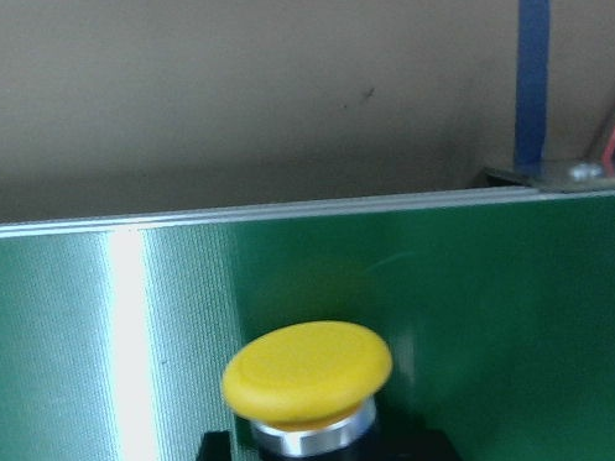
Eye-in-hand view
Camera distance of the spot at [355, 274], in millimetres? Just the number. 147
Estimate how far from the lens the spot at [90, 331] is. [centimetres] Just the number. 16
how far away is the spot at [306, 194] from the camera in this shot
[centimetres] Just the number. 21
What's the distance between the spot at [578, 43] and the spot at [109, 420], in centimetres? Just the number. 19
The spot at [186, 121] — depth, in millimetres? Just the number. 213
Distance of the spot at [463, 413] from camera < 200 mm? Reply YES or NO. YES
